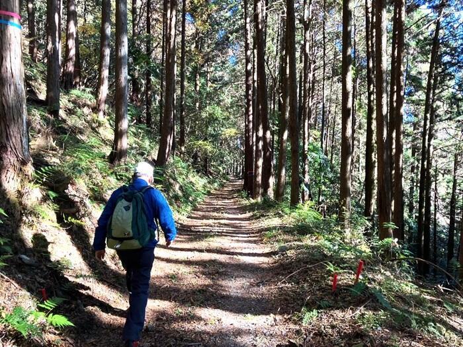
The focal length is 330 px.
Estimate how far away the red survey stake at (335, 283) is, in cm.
447.3
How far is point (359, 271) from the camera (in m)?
4.484
